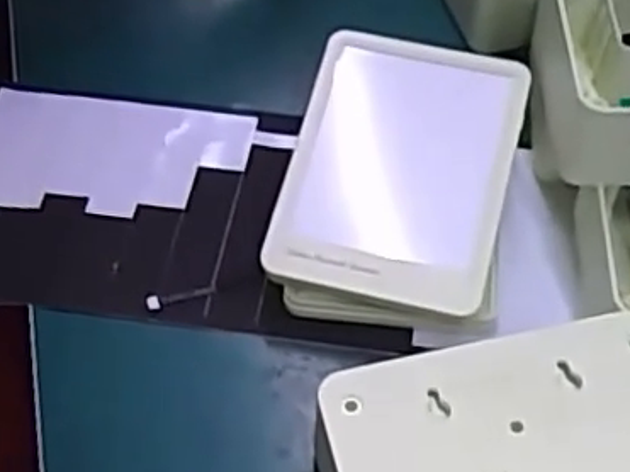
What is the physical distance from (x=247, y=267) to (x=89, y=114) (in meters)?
0.15

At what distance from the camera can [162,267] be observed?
1.513ft

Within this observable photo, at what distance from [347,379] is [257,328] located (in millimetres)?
90

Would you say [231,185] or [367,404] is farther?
[231,185]

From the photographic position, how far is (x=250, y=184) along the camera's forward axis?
498mm

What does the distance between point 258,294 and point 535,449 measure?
0.509ft

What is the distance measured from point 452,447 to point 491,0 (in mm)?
279

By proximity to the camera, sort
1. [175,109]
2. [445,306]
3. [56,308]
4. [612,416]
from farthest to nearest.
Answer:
[175,109] > [56,308] > [445,306] > [612,416]

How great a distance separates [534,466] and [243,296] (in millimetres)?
164

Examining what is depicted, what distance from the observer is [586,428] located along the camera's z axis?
357mm

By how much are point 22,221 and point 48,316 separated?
0.195ft

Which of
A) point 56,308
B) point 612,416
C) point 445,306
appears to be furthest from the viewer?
point 56,308

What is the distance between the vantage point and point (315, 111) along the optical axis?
0.49 metres

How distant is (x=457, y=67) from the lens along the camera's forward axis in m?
0.47

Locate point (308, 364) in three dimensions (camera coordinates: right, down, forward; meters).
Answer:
(-0.003, 0.059, 0.440)

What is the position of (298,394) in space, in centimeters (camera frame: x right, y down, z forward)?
(-0.8, 7.1, 42.9)

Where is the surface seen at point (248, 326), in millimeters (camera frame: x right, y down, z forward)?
(-31, 43, 448)

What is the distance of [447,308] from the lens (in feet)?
1.36

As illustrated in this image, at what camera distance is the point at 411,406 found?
36.4 centimetres

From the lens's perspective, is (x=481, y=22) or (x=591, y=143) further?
(x=481, y=22)

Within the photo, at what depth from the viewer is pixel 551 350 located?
0.38 meters

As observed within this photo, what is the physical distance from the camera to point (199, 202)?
0.50 m

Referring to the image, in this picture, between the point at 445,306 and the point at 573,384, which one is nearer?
the point at 573,384
